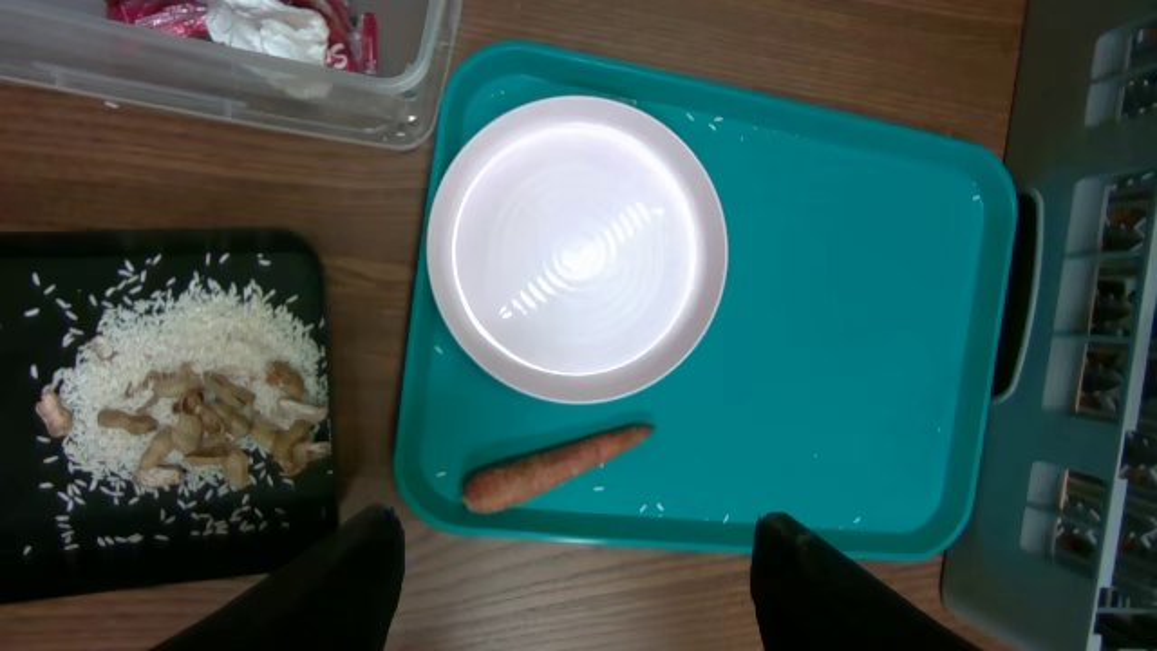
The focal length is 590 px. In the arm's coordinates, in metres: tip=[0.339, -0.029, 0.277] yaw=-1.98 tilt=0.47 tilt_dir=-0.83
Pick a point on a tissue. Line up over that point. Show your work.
Tissue: at (272, 28)
Spot straight below the gripper: (489, 367)
Error right in the picture: about -0.114 m
Error up in the picture: about 0.180 m
Picture right, in the arm's axes = (cos(yaw), sin(yaw)) = (cos(-1.98), sin(-1.98)) = (-0.398, -0.917)
Picture up, in the arm's axes = (-sin(yaw), cos(yaw)) = (0.917, -0.398)
Move = error right * picture right + error up * picture up = -0.114 * (-0.398, -0.917) + 0.180 * (0.917, -0.398) = (0.210, 0.033) m
New position = tip + move = (0.339, -0.029) + (0.210, 0.033) = (0.549, 0.004) m
Distance to move = sqrt(0.210^2 + 0.033^2) = 0.213 m
Lined up already (within 0.02 m)? 0.213 >= 0.02, so no
